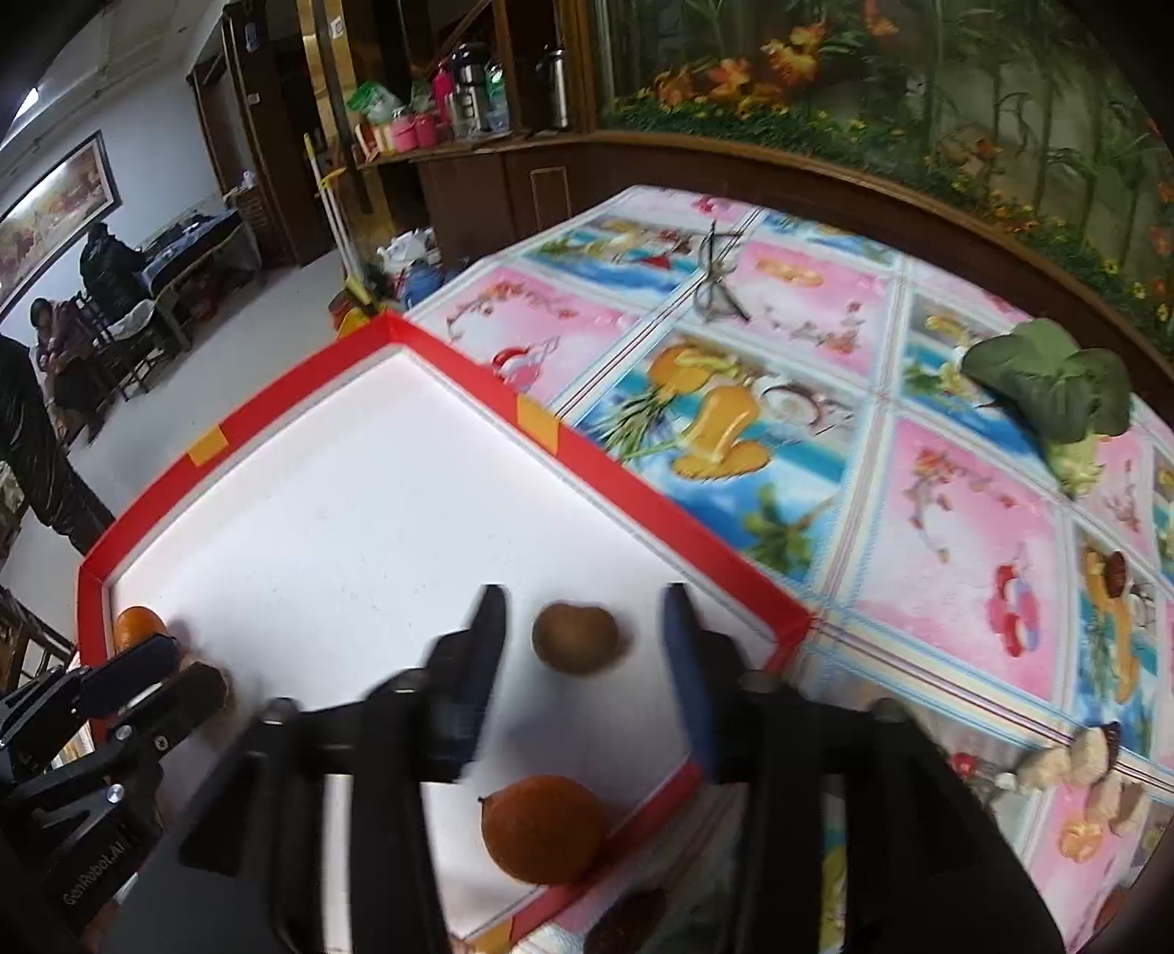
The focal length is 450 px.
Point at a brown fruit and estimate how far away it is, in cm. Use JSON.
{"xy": [577, 637], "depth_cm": 13.0}
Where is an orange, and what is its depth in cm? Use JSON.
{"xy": [544, 830], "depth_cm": 8.1}
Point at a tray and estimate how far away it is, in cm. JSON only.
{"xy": [632, 485], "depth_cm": 14.9}
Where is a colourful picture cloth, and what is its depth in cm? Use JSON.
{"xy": [954, 529], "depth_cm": 15.1}
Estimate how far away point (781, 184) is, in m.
0.776
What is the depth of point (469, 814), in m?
0.103
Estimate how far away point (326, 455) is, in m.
0.195
